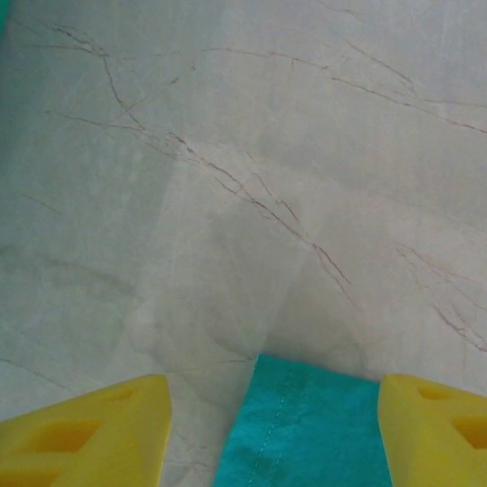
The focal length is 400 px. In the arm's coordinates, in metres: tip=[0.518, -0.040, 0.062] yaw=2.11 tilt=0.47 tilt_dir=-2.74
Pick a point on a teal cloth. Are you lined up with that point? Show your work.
Teal cloth: pixel (304, 430)
Spot straight below the gripper: (265, 354)
Error right in the picture: about 0.012 m
Error up in the picture: about -0.025 m
Picture right, in the arm's axes = (cos(yaw), sin(yaw)) = (cos(2.11), sin(2.11)) = (-0.513, 0.858)
Picture up, in the arm's axes = (-sin(yaw), cos(yaw)) = (-0.858, -0.513)
Move = error right * picture right + error up * picture up = 0.012 * (-0.513, 0.858) + (-0.025) * (-0.858, -0.513) = (0.015, 0.023) m
New position = tip + move = (0.518, -0.040) + (0.015, 0.023) = (0.533, -0.017) m
Distance to move = sqrt(0.015^2 + 0.023^2) = 0.027 m
Lined up (within 0.02 m)? 0.027 >= 0.02, so no
